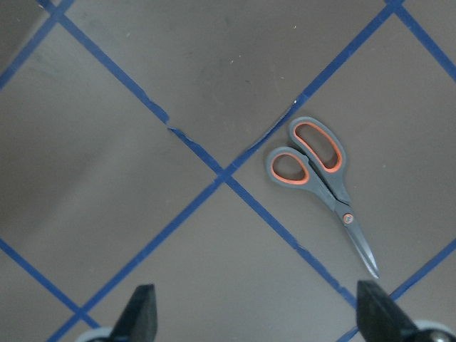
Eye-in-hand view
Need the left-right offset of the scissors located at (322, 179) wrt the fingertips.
I'd say 8.6 cm to the right.

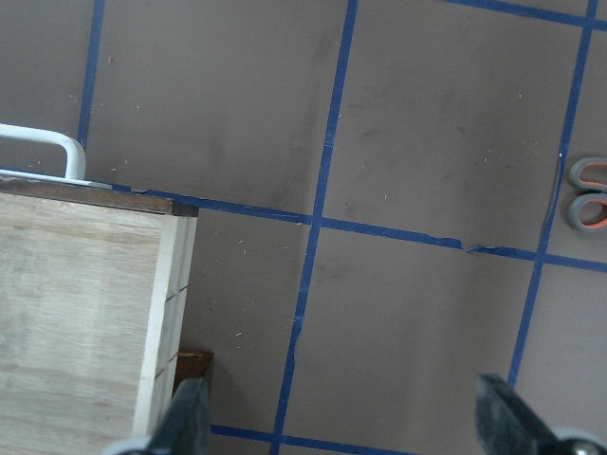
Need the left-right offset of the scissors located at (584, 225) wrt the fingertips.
I'd say 27.5 cm to the right.

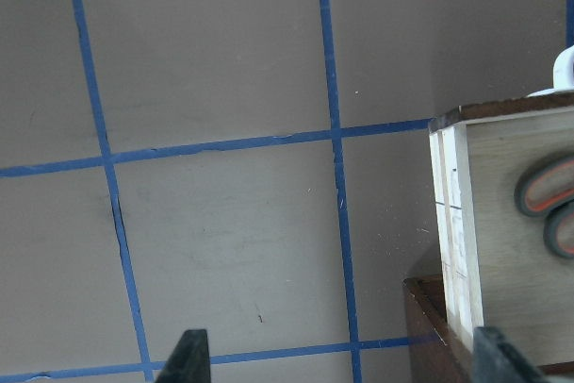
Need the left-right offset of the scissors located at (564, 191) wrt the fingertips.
I'd say 18.0 cm to the right.

